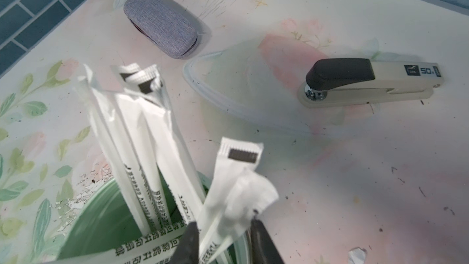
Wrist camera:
Q1. how far up or down should you move the gripper, in its own frame, to line up on the straws located at x=139, y=144? Roughly is fine.
A1. Up by 24 millimetres.

Q2. The straws located at x=139, y=144 are to the right of the end effector, true?
A2. No.

Q3. Which way should the end effector shift to line up with the stapler located at x=367, y=80, left or right?
A3. Right.

Q4. I need the approach-axis distance from the fingertips to the stapler located at x=367, y=80. Roughly is fine.
A4. Roughly 168 millimetres.

